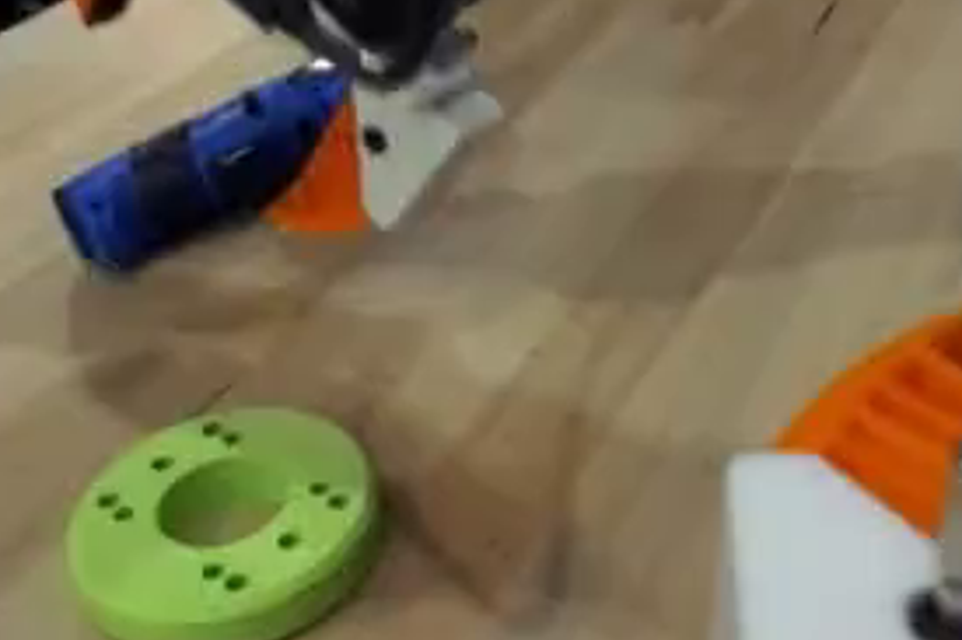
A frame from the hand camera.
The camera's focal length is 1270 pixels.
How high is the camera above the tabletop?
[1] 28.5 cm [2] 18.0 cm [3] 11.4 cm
[1]
